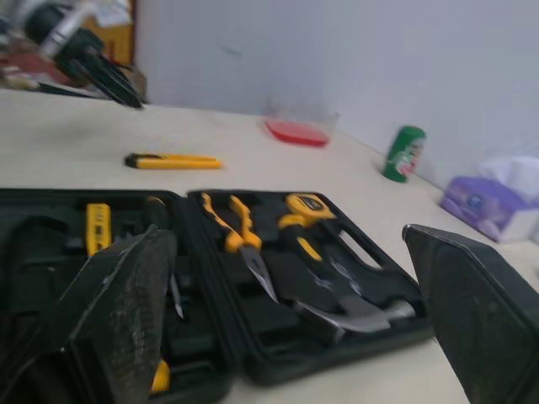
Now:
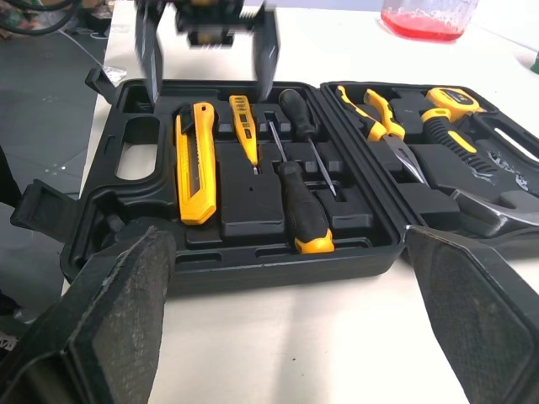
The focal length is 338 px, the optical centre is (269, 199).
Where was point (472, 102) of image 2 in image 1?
[323, 208]
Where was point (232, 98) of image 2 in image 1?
[91, 207]
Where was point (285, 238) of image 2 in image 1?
hidden
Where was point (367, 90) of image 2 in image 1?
[231, 197]
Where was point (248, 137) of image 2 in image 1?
hidden
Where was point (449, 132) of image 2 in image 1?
[299, 240]
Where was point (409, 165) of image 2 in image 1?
[260, 276]
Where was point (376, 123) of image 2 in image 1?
[234, 233]
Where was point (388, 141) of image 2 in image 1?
[243, 252]
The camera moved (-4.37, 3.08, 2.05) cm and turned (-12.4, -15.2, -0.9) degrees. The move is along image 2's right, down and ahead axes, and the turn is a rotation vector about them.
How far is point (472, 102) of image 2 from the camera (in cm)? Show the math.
In image 1: (323, 208)
Lens distortion: small
Corrected for the turn = (323, 208) rotated by (12.4, 15.2, 0.9) degrees = (424, 133)
Disparity in x = 424 − 472 = -48 px
Pixels from centre = 424 − 269 = 155 px
Depth = (focal length × move right − pixels from centre × move ahead) ÷ disparity = (338 × (-4.37) − 155 × 2.05) ÷ (-48) = (-1477.06 − 317.75) ÷ (-48) = -1794.81 ÷ (-48) = 37.4 cm
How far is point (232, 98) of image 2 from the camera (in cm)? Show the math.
In image 1: (91, 207)
Lens distortion: small
Corrected for the turn = (91, 207) rotated by (12.4, 15.2, 0.9) degrees = (192, 133)
Disparity in x = 192 − 232 = -40 px
Pixels from centre = 192 − 269 = -77 px
Depth = (focal length × move right − pixels from centre × move ahead) ÷ disparity = (338 × (-4.37) − (-77) × 2.05) ÷ (-40) = (-1477.06 − (-157.85)) ÷ (-40) = -1319.21 ÷ (-40) = 33.0 cm
